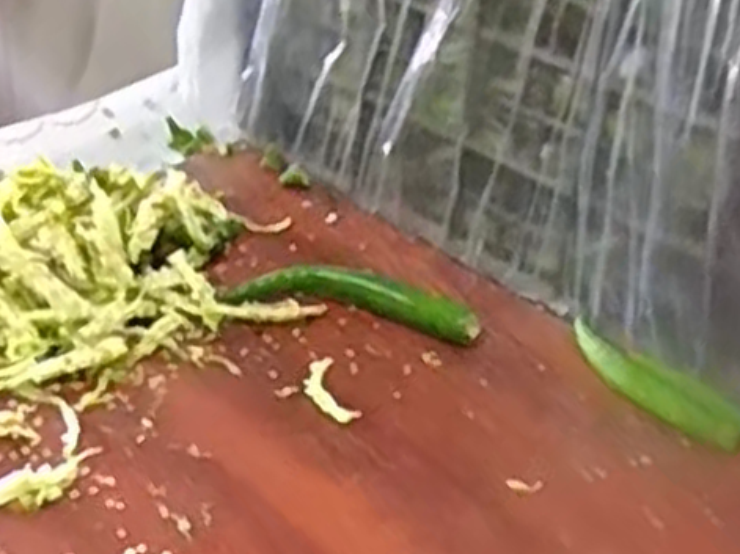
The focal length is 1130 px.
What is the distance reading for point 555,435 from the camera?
1.974 ft

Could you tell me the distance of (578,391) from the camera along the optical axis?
632 mm

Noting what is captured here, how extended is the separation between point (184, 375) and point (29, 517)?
124 millimetres

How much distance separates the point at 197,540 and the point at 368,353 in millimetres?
168

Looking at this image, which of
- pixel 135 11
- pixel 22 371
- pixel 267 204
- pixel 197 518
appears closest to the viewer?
pixel 197 518

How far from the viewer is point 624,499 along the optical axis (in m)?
0.57

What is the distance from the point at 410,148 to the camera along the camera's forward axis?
723 mm

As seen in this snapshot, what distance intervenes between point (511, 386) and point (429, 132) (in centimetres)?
17.5

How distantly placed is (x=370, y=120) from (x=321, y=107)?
0.166ft

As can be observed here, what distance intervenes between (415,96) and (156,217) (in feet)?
0.57

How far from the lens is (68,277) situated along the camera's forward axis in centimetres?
63.7

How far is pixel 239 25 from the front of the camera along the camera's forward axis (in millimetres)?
789

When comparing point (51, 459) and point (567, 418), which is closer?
point (51, 459)

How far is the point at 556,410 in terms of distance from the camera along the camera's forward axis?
61.8cm

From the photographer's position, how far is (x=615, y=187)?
0.62m

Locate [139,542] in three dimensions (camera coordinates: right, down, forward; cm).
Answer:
(-10.5, 12.1, 51.2)

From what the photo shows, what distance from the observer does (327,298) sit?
0.67 meters

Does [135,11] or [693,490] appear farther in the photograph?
[135,11]

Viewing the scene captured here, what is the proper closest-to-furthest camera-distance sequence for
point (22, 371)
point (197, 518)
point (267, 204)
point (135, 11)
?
point (197, 518) < point (22, 371) < point (267, 204) < point (135, 11)

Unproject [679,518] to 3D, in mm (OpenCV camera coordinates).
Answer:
(153, 119, 559)

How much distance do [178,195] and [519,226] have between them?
0.711 ft

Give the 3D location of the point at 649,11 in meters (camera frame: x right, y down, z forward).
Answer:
(0.139, -0.132, 0.569)

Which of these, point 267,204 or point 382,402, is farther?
point 267,204
